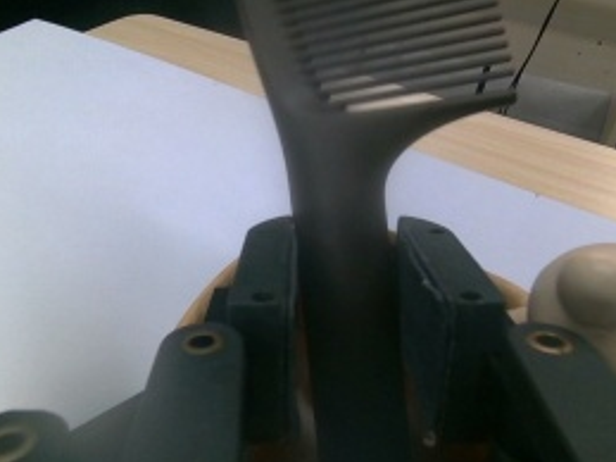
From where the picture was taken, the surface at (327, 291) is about 0.093m away.
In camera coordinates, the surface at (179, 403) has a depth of 0.057m.
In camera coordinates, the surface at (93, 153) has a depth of 0.268m.
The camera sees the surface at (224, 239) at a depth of 0.219m.
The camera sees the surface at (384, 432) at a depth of 0.091m.
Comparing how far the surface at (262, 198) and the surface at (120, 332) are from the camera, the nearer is the surface at (120, 332).
